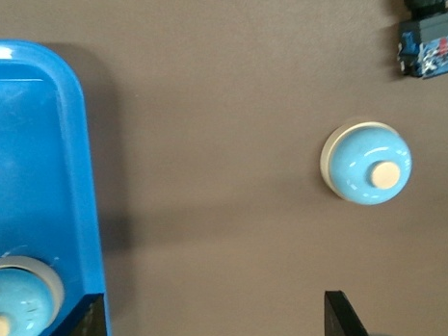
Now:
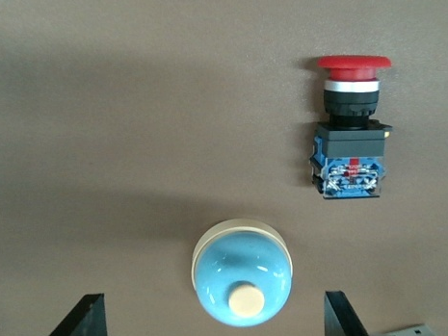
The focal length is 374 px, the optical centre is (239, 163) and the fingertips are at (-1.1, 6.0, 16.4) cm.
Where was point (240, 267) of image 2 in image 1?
[369, 153]
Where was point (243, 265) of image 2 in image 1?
[371, 150]
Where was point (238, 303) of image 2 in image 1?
[380, 178]
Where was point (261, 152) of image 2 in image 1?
[357, 61]
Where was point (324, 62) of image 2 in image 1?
out of view
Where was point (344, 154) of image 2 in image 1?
[434, 37]
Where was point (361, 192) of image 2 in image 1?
out of view
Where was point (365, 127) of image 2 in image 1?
[445, 11]
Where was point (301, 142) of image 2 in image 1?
[388, 43]
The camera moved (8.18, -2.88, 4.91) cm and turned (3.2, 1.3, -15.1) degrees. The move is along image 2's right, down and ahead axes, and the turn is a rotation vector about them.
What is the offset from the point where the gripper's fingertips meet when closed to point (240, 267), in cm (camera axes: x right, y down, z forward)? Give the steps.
In image 1: (369, 153)
Lens distortion: small
Without the rotation = (369, 153) rotated by (-3.2, -1.3, 15.1) degrees = (355, 207)
Disparity in x = 355 - 240 = 115 px
Pixels from centre = 355 - 239 = 116 px
Depth = (focal length × move right - pixels from centre × move ahead) / disparity = (374 × 8.18 - 116 × 4.91) / 115 = (3059.32 - 569.56) / 115 = 2489.76 / 115 = 21.7 cm
Right of the camera = (x - centre x) × depth / focal length = (240 - 239) × 21.7 / 374 = 0.1 cm
Down from the camera = (y - centre y) × depth / focal length = (267 - 163) × 21.7 / 374 = 6.0 cm
Offset = (right, down, depth) - fingertips = (0.1, 6.0, 21.7) - (-1.1, 6.0, 16.4) = (1.2, 0.0, 5.3) cm
Between the fingers? no
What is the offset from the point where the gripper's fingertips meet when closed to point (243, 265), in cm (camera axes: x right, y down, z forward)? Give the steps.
In image 1: (371, 150)
Lens distortion: small
Without the rotation = (371, 150) rotated by (-3.2, -1.3, 15.1) degrees = (358, 204)
Disparity in x = 358 - 243 = 115 px
Pixels from centre = 358 - 239 = 119 px
Depth = (focal length × move right - pixels from centre × move ahead) / disparity = (374 × 8.18 - 119 × 4.91) / 115 = (3059.32 - 584.29) / 115 = 2475.03 / 115 = 21.5 cm
Right of the camera = (x - centre x) × depth / focal length = (243 - 239) × 21.5 / 374 = 0.2 cm
Down from the camera = (y - centre y) × depth / focal length = (265 - 163) × 21.5 / 374 = 5.9 cm
Offset = (right, down, depth) - fingertips = (0.2, 5.9, 21.5) - (-1.1, 6.0, 16.4) = (1.3, -0.1, 5.1) cm
Between the fingers? no
